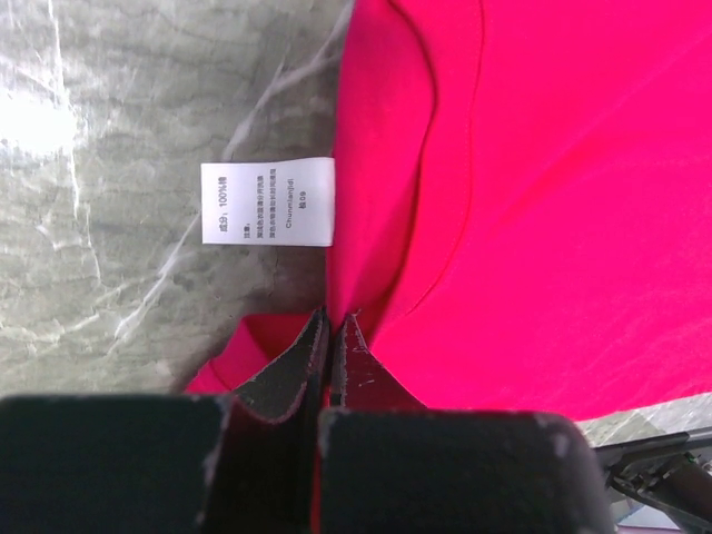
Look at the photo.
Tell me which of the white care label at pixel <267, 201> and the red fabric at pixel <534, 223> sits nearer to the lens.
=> Closer: the white care label
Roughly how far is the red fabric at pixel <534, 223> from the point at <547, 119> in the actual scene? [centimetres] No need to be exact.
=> Best guess: 5 cm.
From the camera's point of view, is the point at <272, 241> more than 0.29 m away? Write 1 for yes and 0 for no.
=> 0
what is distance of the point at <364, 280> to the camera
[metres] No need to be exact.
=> It's about 0.16 m away.
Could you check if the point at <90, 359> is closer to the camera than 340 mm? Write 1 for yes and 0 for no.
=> 1
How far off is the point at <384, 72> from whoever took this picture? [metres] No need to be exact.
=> Approximately 0.14 m.
